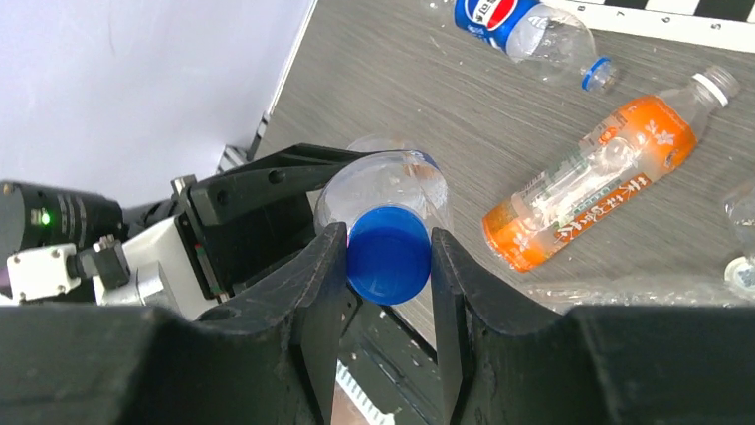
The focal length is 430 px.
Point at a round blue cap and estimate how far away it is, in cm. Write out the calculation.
Pixel: (387, 240)
Edges: (388, 206), (388, 305)
Apparent size = 305 - 206 = 99 px
Real size ≈ 3.3 cm
Distance from the camera = focal length · real size / apparent size = 430 · 3.3 / 99 = 14.3 cm
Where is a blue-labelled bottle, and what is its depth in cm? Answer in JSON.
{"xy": [384, 195], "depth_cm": 22.1}
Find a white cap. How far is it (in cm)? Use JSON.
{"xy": [753, 281], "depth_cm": 30.2}
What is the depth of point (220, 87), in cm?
70.6
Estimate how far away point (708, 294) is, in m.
0.315
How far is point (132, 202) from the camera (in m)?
0.709
